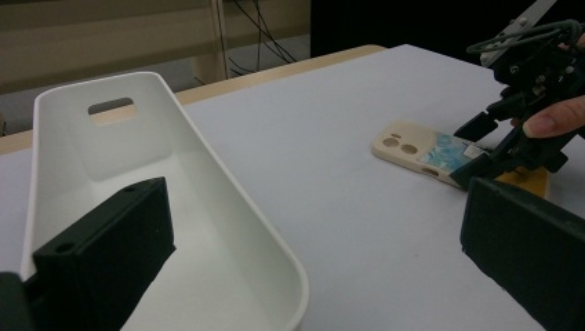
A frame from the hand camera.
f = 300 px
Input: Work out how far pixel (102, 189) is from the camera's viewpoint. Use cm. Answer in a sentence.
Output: The estimated depth of pixel (102, 189) from the camera is 29.4 cm.
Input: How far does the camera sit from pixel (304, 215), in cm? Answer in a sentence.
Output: Looking through the camera, pixel (304, 215) is about 26.9 cm away.
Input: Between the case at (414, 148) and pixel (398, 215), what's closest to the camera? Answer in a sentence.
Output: Out of the case at (414, 148) and pixel (398, 215), closest to the camera is pixel (398, 215).
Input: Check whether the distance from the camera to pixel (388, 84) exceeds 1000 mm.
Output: no
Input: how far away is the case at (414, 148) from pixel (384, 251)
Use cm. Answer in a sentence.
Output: The vector from pixel (384, 251) to the case at (414, 148) has a length of 14.4 cm.
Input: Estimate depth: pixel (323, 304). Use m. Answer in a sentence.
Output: Measured from the camera, pixel (323, 304) is 0.205 m away.
